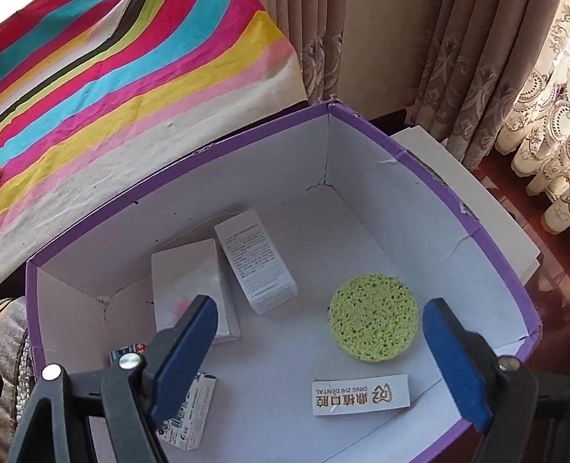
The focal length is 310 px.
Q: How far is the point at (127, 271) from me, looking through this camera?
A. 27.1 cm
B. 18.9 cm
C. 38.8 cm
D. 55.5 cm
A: A.
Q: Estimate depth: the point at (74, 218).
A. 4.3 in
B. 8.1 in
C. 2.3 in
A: B.
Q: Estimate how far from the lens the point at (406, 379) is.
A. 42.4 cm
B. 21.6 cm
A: B.
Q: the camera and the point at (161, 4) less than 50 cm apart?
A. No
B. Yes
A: B.
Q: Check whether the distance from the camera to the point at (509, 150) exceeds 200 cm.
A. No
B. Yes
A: A.
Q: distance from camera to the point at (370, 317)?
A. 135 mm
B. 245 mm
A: B.
